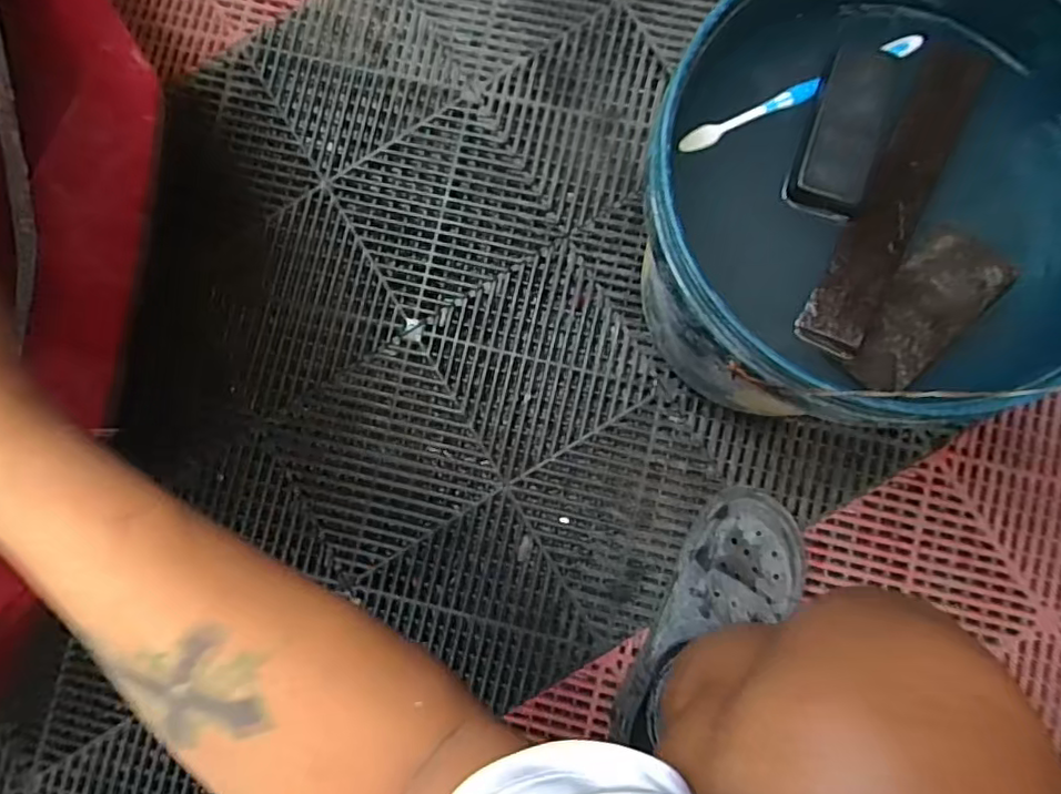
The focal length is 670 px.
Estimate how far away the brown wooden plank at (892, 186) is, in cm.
45.7
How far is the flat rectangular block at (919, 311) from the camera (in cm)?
45.4
